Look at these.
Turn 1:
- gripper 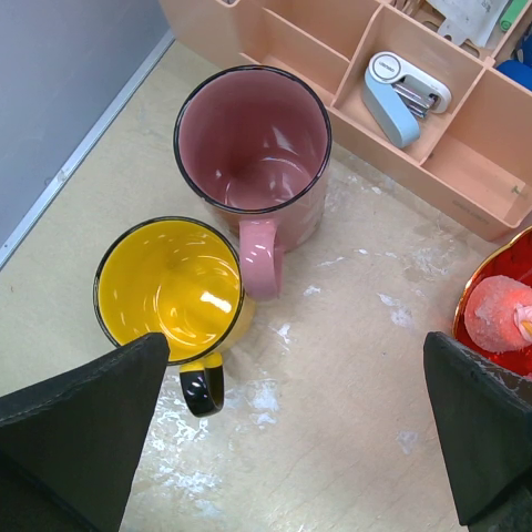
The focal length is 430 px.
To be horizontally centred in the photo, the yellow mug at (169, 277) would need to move right.
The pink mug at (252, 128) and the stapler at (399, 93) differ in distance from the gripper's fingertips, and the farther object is the stapler.
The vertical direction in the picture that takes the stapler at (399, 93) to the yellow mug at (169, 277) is down.
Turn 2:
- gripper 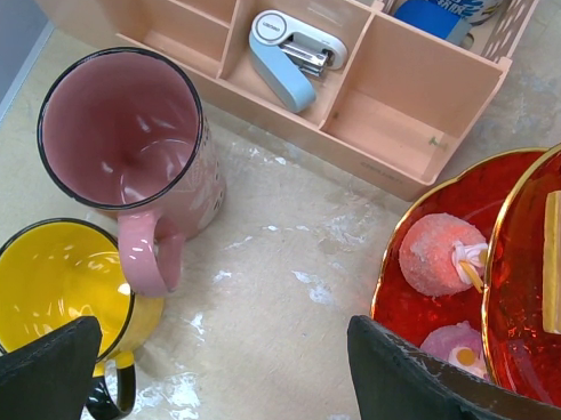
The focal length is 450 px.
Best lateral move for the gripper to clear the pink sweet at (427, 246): left.
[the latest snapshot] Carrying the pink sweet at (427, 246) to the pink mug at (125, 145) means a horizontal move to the left in the frame.
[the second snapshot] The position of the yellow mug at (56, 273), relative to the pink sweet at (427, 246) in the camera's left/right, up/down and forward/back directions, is 0.248 m left, 0.018 m down and 0.022 m forward.
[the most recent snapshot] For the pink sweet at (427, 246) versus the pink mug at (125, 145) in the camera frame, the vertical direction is down.
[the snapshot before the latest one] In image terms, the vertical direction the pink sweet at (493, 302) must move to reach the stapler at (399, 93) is up.
